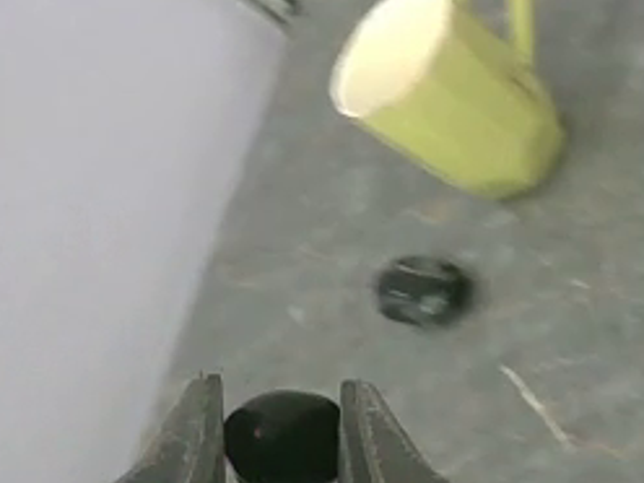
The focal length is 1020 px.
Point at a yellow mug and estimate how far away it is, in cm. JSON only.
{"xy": [447, 92], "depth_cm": 50.3}
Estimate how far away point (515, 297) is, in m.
0.54
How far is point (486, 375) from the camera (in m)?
0.53
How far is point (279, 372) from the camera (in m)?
0.68
